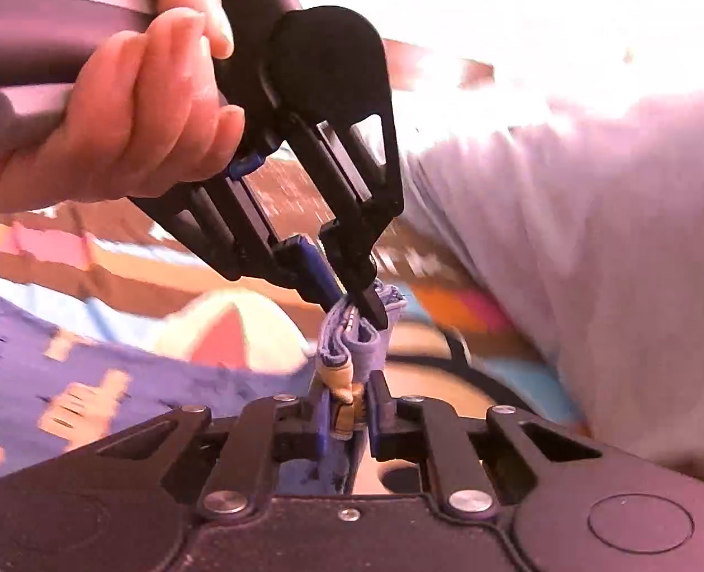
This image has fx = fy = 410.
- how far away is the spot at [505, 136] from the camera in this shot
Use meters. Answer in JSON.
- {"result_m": 0.490}
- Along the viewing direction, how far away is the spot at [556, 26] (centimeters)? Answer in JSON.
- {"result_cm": 137.1}
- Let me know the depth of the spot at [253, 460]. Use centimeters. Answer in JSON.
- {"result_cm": 6.8}
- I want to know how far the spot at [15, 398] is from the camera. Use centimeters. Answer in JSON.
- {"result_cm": 19.4}
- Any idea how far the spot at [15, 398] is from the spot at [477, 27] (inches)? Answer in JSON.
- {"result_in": 87.7}
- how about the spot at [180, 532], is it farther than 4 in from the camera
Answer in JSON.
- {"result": false}
